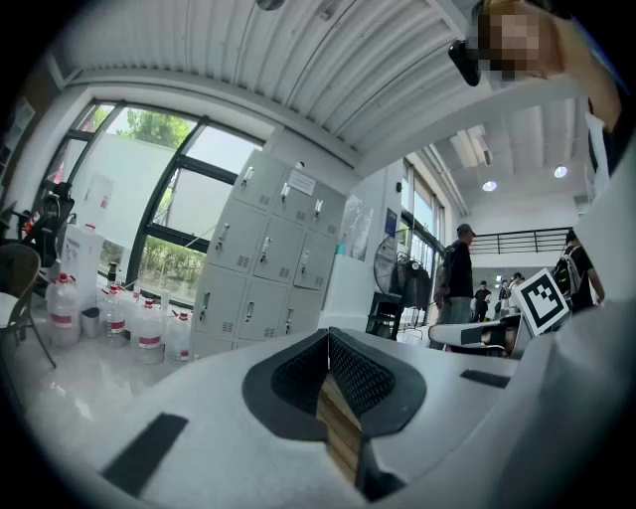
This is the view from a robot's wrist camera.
**I'm checking: point [349, 270] further than 9ft from the camera?
[A] Yes
[B] No**
B

**Guess how far point [446, 214] is from the lens.
[A] 31.4ft
[B] 14.9ft**
B

**distance from camera to point [288, 223]?
[A] 3.5ft
[B] 1.0ft
[C] 1.5ft
[D] 2.3ft**
A

**In this picture, how far from the camera is the lockers located at [261, 268]?
[A] 1.7ft
[B] 3.2ft**
B

**Looking at this photo, is point [272, 199] farther from the camera than point [407, 142]?
[A] Yes
[B] No**
B

**How much larger is the depth of point [399, 184] than that of point [192, 284]?
[A] 9.1ft
[B] 4.1ft
[C] 6.1ft
[D] 13.7ft**
B

